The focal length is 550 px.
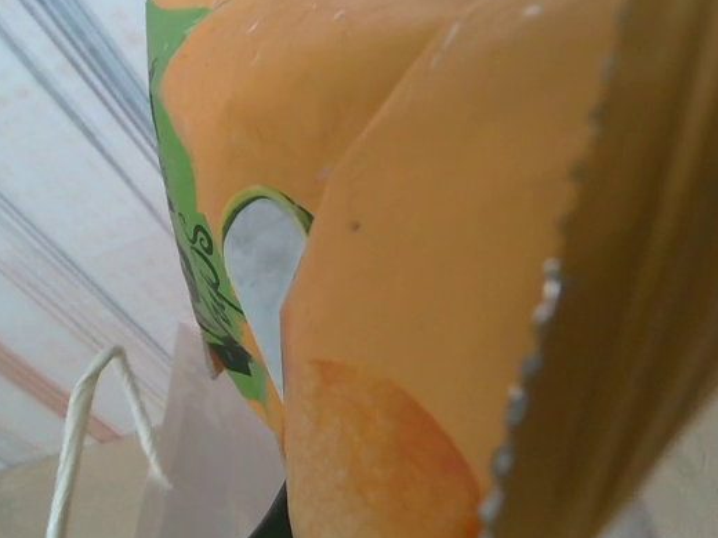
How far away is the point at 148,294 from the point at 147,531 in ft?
0.74

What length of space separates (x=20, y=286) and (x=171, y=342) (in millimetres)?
130

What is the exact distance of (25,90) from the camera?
12.32 inches

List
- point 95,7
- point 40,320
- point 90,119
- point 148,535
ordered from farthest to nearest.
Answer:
point 148,535, point 40,320, point 90,119, point 95,7

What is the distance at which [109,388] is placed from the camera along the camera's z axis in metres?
0.52

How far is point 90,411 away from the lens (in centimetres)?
54.9

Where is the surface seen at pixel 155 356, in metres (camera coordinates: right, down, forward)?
(-0.187, 0.080, 0.493)

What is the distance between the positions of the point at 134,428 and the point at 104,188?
1.025ft

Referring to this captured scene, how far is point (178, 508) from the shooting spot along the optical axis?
49.5 centimetres

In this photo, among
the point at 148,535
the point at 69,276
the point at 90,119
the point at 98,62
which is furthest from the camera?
the point at 148,535

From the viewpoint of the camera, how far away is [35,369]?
1.629 feet

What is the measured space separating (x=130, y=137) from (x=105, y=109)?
0.87 inches

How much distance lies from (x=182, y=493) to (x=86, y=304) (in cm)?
20.0

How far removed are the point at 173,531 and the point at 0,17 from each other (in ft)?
1.38

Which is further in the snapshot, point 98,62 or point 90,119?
point 90,119

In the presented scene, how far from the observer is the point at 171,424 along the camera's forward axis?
56.0 centimetres

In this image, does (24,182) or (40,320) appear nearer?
(24,182)

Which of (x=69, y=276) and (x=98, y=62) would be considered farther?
(x=69, y=276)

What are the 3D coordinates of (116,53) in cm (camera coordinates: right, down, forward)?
(-13.9, -12.4, 30.2)

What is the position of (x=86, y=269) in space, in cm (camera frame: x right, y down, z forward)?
(-21.3, 0.1, 41.6)

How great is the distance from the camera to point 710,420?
381 millimetres

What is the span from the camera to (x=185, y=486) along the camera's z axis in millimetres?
508

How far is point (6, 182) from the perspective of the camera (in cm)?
35.6
